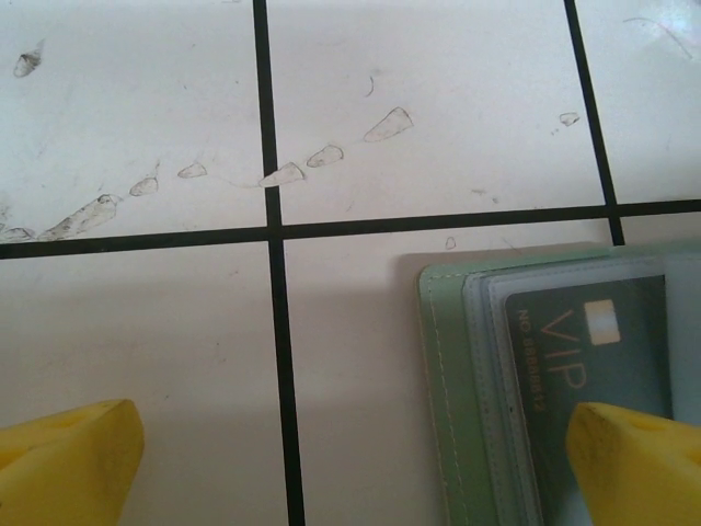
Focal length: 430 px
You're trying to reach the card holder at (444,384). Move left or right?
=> right
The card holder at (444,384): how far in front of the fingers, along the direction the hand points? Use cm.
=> 1.8
